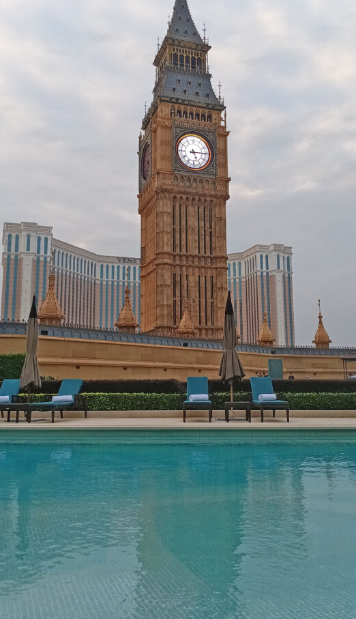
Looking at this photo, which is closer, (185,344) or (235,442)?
(235,442)

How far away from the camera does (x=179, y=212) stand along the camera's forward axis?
52644 millimetres

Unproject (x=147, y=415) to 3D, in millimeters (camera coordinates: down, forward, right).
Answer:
(3050, 14542, -877)

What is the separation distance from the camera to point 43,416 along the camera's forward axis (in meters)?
14.6

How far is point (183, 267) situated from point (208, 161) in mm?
11785

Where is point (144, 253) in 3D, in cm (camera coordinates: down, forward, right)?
(-659, 5884, -390)

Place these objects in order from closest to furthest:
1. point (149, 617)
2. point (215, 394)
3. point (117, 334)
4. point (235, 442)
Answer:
point (149, 617), point (235, 442), point (215, 394), point (117, 334)

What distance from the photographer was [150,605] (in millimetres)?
3092

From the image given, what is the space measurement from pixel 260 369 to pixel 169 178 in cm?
2998

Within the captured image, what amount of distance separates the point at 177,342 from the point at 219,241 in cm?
2987

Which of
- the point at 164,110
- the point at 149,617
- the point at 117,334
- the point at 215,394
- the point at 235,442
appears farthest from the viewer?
the point at 164,110

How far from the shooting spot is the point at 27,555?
3.92 meters

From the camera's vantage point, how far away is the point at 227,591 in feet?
10.8

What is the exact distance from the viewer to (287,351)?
3017 cm

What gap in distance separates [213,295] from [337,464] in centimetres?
4484

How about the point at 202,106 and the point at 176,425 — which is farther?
the point at 202,106

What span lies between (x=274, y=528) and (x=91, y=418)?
10187 millimetres

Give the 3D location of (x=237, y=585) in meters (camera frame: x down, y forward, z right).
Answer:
(1.83, 3.37, 0.40)

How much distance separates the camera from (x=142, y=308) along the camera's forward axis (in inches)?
2285

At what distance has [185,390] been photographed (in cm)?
1567

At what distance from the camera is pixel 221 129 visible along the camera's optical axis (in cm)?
5387

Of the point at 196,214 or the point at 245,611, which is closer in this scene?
the point at 245,611

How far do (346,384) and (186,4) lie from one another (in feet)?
204
